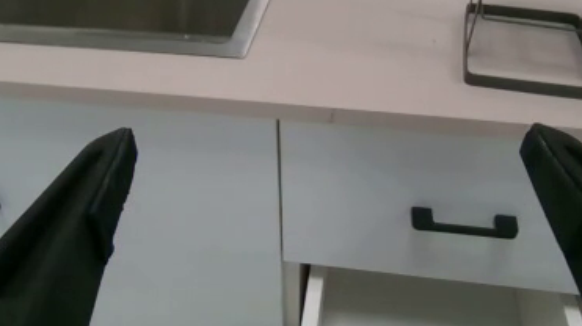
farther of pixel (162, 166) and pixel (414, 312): pixel (414, 312)
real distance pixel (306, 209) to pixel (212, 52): 18.6 centimetres
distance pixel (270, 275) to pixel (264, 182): 15.5 centimetres
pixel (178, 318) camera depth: 72.1 centimetres
